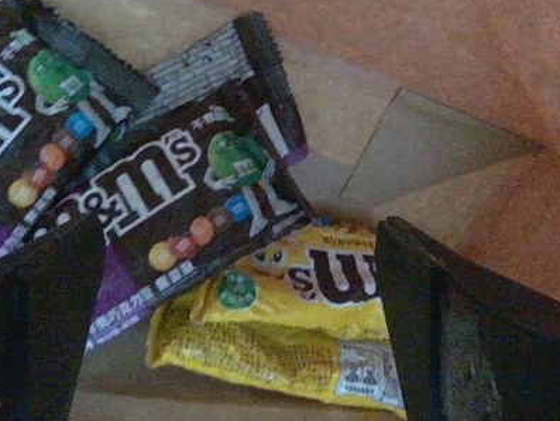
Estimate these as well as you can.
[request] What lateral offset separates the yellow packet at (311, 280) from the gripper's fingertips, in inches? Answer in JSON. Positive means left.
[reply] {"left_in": -0.9}
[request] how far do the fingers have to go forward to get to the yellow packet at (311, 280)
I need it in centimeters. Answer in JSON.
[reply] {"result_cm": 1.4}
